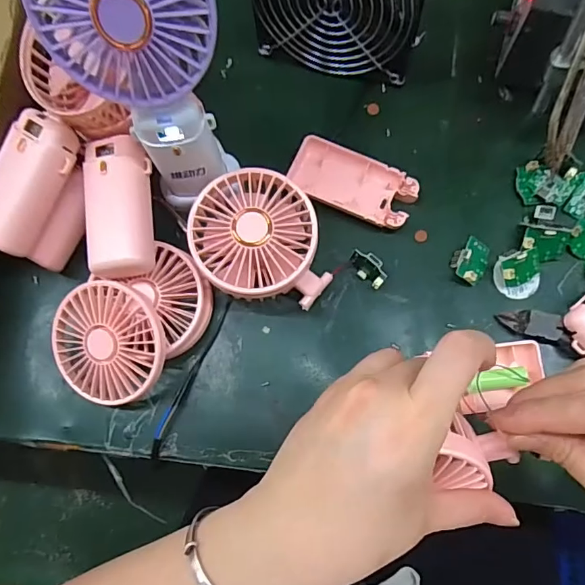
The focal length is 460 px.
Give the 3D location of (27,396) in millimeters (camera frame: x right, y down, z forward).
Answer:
(-206, 83, 354)

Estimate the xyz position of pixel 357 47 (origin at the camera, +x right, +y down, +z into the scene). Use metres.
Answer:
(0.048, -0.173, 0.374)

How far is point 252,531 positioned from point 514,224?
0.292 metres

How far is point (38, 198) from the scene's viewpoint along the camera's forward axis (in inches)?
13.17

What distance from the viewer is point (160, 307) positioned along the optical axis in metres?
0.340

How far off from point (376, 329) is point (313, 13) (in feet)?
0.739

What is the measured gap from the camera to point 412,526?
192mm

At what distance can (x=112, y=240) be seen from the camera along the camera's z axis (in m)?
0.329

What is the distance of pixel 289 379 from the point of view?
34.1 centimetres

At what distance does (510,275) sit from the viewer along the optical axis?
0.335 meters

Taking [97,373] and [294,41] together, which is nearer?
[97,373]

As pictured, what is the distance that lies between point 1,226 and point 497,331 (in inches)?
13.83

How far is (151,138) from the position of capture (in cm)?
30.8

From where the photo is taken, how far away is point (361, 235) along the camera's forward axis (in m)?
0.368

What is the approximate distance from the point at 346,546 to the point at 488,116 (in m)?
0.339

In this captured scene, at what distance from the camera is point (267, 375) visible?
13.52 inches

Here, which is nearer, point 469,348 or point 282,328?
point 469,348

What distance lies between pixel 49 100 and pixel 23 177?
68mm

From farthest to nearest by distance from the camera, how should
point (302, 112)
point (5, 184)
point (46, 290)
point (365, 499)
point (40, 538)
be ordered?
1. point (40, 538)
2. point (302, 112)
3. point (46, 290)
4. point (5, 184)
5. point (365, 499)

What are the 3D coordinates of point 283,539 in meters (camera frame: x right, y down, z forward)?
(-0.004, 0.107, 0.184)

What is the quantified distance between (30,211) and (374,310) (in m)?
0.251

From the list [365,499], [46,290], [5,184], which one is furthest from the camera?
[46,290]

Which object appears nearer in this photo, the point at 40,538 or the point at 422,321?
the point at 422,321
